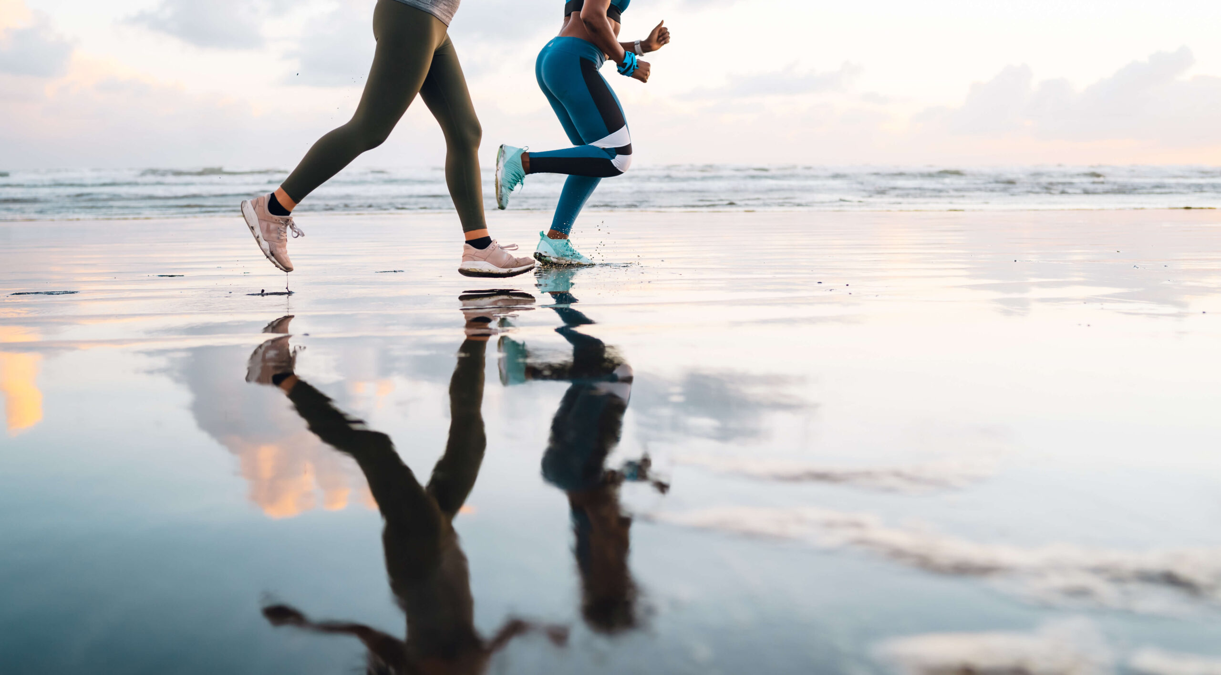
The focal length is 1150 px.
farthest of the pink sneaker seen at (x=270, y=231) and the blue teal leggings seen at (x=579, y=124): The blue teal leggings
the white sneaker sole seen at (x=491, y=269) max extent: 0.8 feet
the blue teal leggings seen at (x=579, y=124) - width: 1.3 feet
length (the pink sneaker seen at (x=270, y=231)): 0.9 feet
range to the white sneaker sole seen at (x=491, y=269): 13.1 feet
